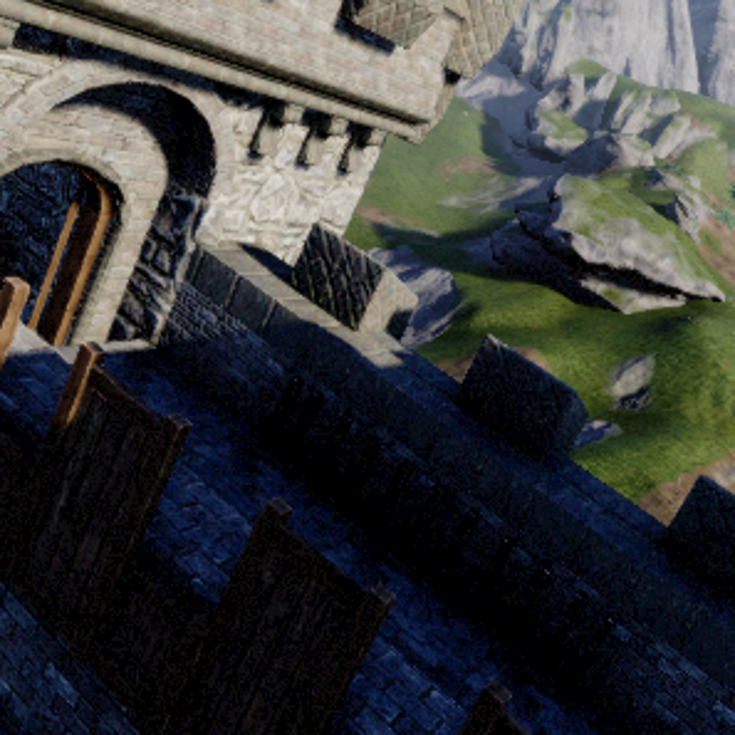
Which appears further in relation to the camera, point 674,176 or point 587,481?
point 674,176

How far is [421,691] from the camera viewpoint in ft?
21.1

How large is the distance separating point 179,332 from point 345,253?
2653 millimetres

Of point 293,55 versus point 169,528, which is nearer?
point 169,528

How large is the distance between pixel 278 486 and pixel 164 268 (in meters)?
3.65

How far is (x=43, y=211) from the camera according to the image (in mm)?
15569

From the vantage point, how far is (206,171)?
10988 millimetres

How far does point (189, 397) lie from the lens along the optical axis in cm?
1114

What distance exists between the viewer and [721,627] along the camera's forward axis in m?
7.75

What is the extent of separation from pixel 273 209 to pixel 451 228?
193 feet

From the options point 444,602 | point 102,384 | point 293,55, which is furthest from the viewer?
point 293,55

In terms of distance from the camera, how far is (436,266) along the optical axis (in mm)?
55681

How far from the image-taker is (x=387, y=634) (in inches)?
335

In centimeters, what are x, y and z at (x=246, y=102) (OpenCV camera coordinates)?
(-153, -352, 1061)

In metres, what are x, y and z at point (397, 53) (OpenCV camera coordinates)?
(0.46, -4.64, 11.39)

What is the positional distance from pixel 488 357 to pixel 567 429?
133 centimetres

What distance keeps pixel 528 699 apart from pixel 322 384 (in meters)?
4.37

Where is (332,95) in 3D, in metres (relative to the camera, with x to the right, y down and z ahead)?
(-0.44, -3.83, 11.05)

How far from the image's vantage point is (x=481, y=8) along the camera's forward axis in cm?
1196

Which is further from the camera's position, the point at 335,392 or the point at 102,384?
the point at 335,392

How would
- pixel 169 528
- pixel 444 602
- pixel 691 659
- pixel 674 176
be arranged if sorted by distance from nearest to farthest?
pixel 169 528, pixel 691 659, pixel 444 602, pixel 674 176

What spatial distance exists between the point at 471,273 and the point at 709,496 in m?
46.2

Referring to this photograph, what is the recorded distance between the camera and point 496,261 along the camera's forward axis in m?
56.2
